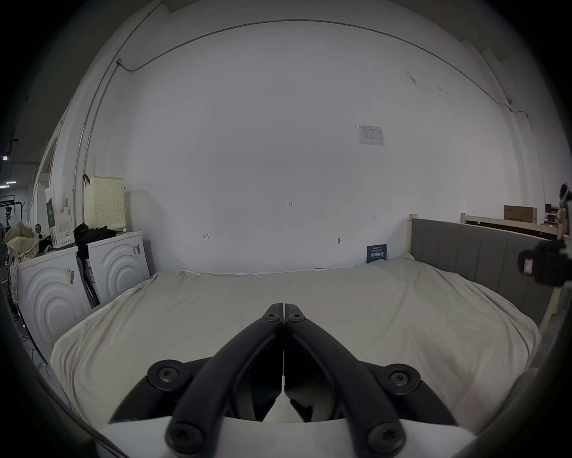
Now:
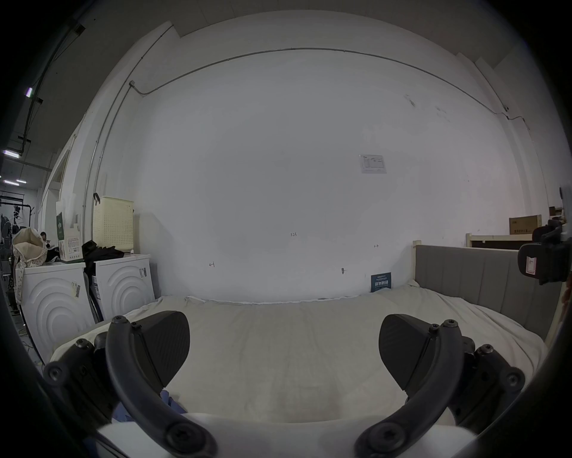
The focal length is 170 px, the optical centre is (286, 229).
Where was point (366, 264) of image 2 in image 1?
[362, 235]
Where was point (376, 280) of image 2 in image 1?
[372, 251]
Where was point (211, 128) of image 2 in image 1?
[204, 97]
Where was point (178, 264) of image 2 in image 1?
[172, 238]
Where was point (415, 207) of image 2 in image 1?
[412, 181]
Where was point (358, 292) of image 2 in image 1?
[354, 263]
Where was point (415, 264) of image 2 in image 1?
[411, 238]
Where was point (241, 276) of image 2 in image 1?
[237, 247]
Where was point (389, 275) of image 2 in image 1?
[384, 246]
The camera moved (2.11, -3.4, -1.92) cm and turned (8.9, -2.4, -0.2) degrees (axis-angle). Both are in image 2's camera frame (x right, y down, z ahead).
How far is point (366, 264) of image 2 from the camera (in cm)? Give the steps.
Same point in image 1: (362, 235)
Lens distortion: too large to triangulate
Estimated depth ~ 114.5 cm
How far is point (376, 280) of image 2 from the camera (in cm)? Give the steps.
Same point in image 1: (372, 251)
Lens distortion: too large to triangulate
Estimated depth ~ 113.0 cm
